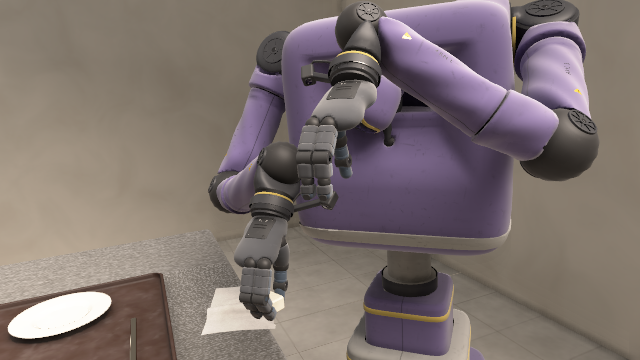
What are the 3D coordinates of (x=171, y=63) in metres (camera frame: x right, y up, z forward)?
(-1.113, 0.873, 3.190)

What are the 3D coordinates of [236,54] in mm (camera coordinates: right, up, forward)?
(-660, 992, 3365)

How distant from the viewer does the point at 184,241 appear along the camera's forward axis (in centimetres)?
139.0

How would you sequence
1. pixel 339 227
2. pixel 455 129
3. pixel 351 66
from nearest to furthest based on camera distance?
1. pixel 351 66
2. pixel 455 129
3. pixel 339 227

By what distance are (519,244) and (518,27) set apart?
5.750 ft

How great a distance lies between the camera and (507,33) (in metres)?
0.657

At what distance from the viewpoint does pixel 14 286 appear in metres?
1.120

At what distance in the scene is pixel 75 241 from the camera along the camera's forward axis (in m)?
3.129

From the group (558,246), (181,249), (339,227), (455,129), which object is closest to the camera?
(455,129)

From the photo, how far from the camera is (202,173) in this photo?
11.191 feet

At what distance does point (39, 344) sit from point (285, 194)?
1.985ft

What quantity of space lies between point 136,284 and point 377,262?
6.788 feet

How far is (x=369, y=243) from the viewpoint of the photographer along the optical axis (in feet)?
2.731

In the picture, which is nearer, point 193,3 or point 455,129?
point 455,129

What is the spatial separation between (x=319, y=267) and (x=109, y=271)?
1.848 metres

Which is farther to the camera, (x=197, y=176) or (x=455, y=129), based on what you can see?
(x=197, y=176)

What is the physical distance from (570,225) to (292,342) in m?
1.398

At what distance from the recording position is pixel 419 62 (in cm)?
51.3

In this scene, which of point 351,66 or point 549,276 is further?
point 549,276

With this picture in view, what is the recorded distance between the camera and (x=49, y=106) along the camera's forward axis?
9.613 feet

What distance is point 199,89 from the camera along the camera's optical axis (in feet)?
10.822

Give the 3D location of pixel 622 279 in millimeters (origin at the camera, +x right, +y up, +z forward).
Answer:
(1242, -408, 1747)

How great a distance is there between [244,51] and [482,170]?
2991mm
